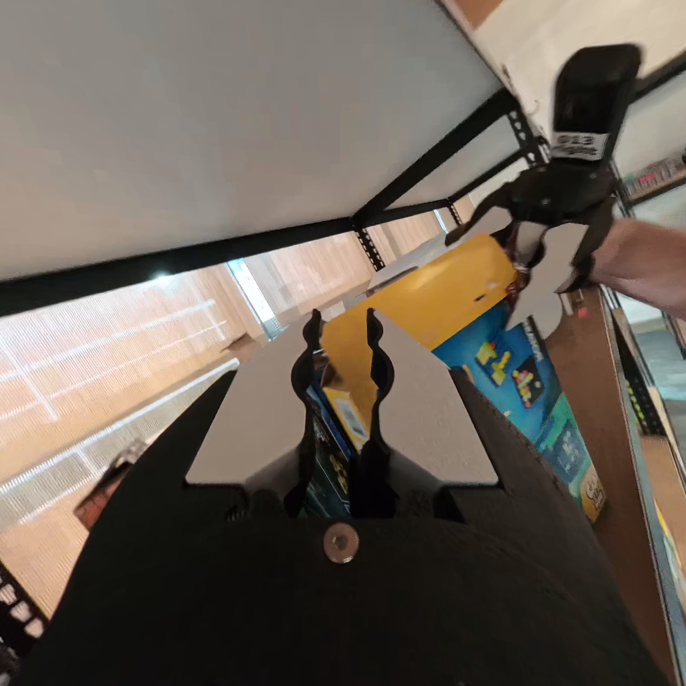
Query: The spot at pixel (43,229) — depth, in mm? Just the number.
Result: 398
Query: What's the distance between the spot at pixel (583,266) and the white board at (222,111), in mm? Just the number.
Result: 444
Query: Let me know the depth of the flat box at (427,297). (in mm) Just the number.
Result: 205
